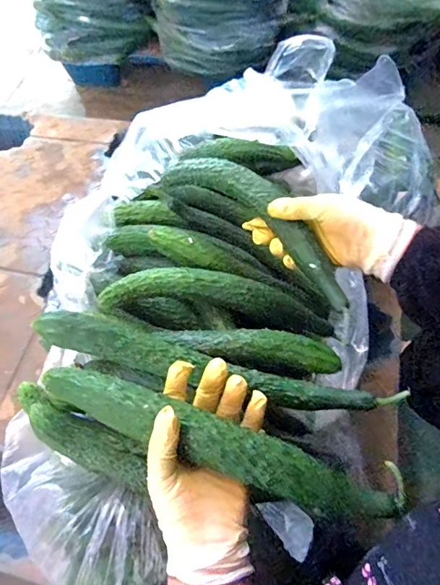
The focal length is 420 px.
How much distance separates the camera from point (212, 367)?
0.380 m

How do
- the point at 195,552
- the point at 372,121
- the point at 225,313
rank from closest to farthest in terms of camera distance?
1. the point at 195,552
2. the point at 225,313
3. the point at 372,121

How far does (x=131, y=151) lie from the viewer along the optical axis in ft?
2.027

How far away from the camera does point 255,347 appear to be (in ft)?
1.520

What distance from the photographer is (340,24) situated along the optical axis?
1050 millimetres

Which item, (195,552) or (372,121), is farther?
(372,121)

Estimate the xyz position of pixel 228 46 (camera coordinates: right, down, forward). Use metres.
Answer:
(0.022, -0.638, 1.098)

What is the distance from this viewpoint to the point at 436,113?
120.2 cm

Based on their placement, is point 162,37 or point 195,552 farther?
point 162,37

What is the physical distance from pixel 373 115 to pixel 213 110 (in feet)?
0.853

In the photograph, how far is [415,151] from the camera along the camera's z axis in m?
0.736

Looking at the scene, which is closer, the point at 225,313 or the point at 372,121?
the point at 225,313

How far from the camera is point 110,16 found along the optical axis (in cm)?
117.7

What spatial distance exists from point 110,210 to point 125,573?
1.488 feet

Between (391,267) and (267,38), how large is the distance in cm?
92.9

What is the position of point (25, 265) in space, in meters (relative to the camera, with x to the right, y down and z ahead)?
(-0.413, -0.057, 0.889)

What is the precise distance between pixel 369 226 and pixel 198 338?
21.7 centimetres

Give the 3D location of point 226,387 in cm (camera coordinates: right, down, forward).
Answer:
(0.6, 8.6, 37.6)

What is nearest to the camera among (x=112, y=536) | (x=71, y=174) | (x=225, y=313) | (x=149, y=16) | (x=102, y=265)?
(x=112, y=536)

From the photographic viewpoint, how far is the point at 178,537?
0.318 m

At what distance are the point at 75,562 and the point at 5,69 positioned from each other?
5.555 ft

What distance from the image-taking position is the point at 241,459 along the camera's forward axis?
334 mm

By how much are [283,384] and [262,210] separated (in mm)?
193
